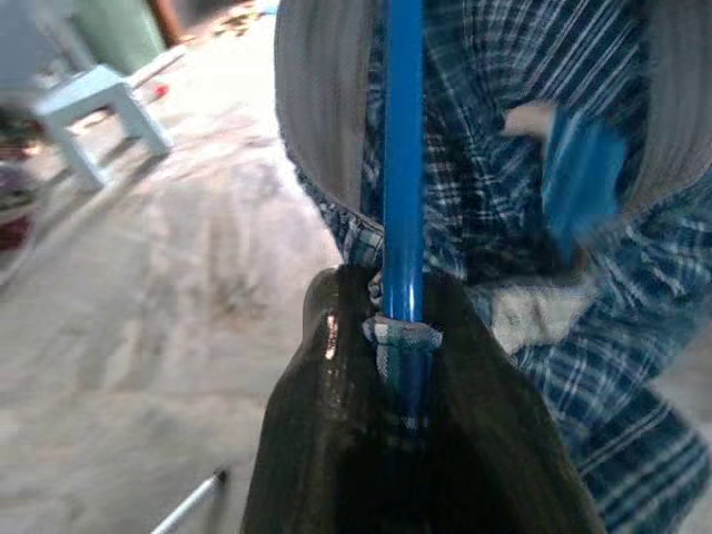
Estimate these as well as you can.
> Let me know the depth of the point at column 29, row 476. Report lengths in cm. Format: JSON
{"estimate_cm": 85.0}
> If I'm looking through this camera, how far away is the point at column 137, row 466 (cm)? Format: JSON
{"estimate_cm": 83.0}
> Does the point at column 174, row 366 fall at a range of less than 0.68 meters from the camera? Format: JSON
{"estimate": false}
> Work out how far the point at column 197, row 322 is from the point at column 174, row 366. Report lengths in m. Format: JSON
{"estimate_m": 0.114}
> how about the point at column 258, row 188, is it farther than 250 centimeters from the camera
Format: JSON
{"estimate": false}
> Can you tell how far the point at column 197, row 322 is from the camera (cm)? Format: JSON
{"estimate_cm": 102.5}
